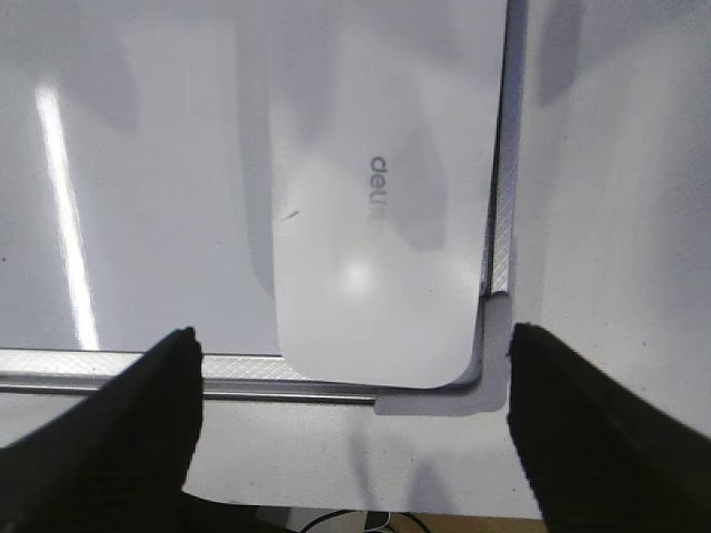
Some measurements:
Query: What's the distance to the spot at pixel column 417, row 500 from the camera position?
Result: 0.240 m
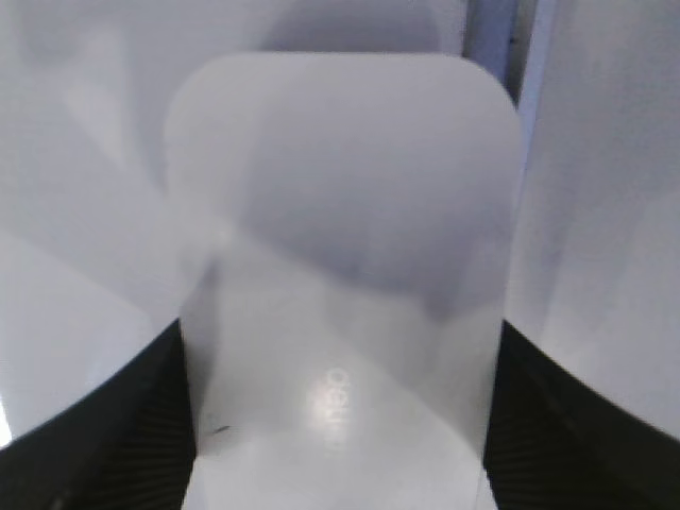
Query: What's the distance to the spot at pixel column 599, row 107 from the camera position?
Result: 0.132 m
